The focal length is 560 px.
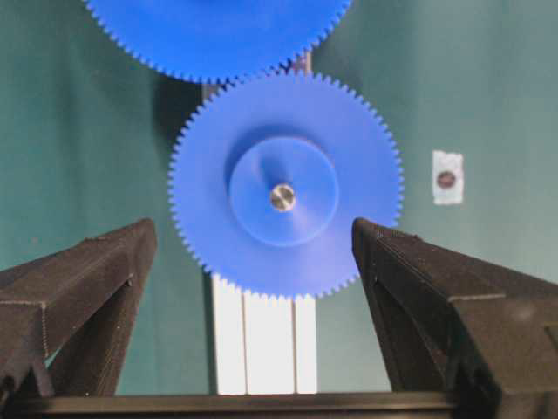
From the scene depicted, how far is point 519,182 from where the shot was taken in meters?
0.333

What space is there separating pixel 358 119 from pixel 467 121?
8.8 centimetres

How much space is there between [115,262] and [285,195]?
140 mm

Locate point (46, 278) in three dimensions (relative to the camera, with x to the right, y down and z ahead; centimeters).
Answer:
(-4.4, 1.4, 11.0)

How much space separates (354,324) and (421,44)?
175 millimetres

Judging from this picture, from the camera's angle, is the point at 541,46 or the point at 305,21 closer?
the point at 305,21

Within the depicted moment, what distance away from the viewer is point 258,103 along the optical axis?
280mm

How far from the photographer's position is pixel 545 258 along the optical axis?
34.1cm

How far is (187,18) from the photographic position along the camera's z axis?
282mm

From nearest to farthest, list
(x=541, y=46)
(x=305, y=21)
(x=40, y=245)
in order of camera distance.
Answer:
(x=305, y=21), (x=541, y=46), (x=40, y=245)

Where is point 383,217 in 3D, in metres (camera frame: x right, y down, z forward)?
(0.059, 0.006, 0.286)

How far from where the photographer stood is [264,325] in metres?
0.330

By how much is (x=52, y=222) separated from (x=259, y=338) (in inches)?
5.91

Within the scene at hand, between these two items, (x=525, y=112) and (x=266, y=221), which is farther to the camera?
(x=525, y=112)

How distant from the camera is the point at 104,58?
33.3cm

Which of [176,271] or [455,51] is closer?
[455,51]

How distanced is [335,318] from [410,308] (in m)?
0.235

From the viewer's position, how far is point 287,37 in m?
0.276

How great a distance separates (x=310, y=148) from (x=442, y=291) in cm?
17.7

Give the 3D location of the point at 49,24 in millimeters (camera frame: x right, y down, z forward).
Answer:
(-132, -108, 331)

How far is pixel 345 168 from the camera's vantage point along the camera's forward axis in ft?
0.927

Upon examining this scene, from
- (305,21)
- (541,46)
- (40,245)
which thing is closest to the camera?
(305,21)

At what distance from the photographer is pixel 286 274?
29.5 centimetres
